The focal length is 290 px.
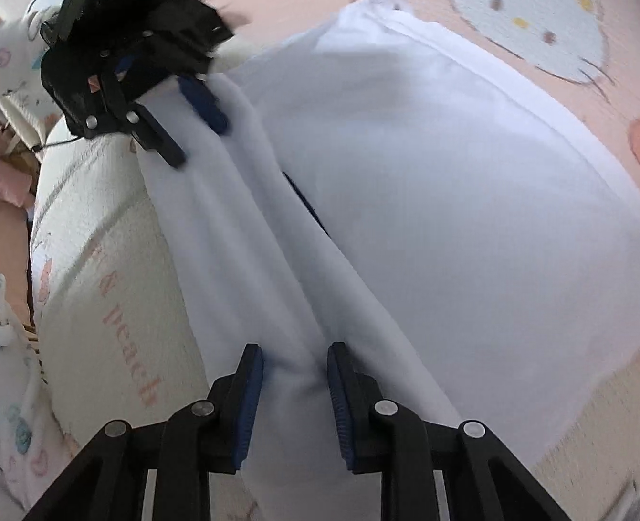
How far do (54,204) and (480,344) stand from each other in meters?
0.442

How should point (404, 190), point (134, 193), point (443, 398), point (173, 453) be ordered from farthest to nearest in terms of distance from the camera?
point (134, 193), point (404, 190), point (443, 398), point (173, 453)

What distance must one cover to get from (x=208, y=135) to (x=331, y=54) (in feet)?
0.407

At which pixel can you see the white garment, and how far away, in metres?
[443,183], 0.146 metres

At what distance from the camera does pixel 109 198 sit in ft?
0.698

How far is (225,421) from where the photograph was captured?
2.75 inches

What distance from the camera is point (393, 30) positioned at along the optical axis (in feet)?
0.668

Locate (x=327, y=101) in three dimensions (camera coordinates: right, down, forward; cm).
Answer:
(0.6, -10.8, 18.0)

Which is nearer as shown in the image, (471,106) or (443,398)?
(443,398)

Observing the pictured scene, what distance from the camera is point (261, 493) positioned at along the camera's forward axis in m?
0.102

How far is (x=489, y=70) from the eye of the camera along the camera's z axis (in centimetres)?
17.2

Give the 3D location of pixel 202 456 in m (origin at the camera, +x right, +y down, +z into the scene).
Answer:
(-0.029, 0.049, 0.058)

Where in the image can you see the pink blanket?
(534, 25)

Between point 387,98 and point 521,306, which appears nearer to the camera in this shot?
point 521,306

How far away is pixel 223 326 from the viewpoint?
134 millimetres

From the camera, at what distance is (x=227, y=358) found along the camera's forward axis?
0.129 metres

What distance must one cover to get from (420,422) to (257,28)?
0.405m

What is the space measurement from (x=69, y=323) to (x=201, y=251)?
0.512 ft

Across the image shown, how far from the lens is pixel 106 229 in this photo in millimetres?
198
